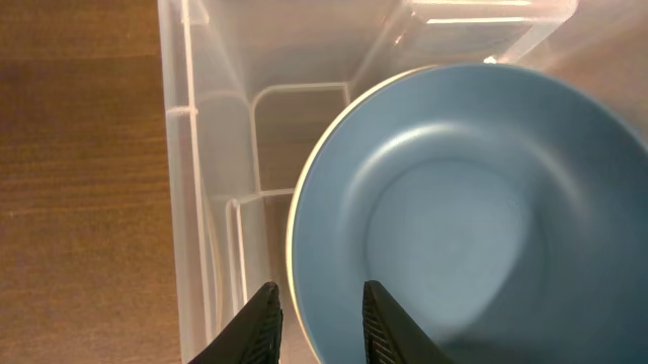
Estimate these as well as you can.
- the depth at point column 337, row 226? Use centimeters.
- 19.4 cm
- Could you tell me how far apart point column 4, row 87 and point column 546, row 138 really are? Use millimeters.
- 348 mm
